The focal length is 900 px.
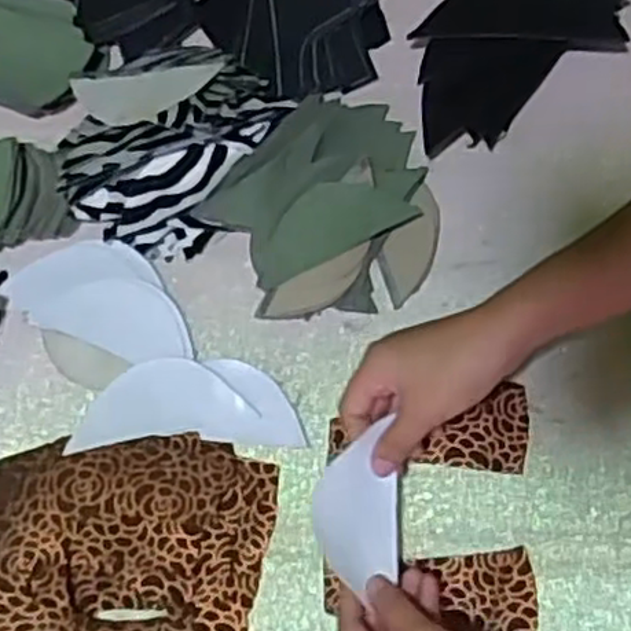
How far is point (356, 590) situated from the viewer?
0.502m

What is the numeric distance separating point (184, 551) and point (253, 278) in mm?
174

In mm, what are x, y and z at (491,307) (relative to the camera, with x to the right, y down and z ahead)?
(93, -4, 472)

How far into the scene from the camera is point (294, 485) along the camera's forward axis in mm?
560

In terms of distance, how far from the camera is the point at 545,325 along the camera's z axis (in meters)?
0.461

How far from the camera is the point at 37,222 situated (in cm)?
61.6

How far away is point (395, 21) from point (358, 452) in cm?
31.2

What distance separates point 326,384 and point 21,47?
30.2 centimetres

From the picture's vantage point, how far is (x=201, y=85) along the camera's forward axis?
0.573 metres

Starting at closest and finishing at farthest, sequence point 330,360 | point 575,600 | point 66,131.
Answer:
point 575,600 < point 330,360 < point 66,131

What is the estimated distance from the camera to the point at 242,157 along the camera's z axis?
0.594 m

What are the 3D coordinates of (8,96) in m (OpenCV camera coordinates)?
(-0.204, -0.148, 0.634)

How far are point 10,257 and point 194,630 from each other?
0.881ft

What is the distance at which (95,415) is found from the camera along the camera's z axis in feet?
1.892

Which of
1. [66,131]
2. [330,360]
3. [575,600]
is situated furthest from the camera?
[66,131]

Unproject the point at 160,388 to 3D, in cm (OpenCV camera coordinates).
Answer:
(-9.5, 4.5, 58.1)

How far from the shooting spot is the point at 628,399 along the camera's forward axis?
21.39 inches

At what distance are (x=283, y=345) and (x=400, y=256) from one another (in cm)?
9.5

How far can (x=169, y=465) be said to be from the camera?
22.13 inches

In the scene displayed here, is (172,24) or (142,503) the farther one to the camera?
(172,24)

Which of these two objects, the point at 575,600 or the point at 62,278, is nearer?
the point at 575,600

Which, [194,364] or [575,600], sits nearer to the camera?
[575,600]

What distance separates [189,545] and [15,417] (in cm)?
14.3
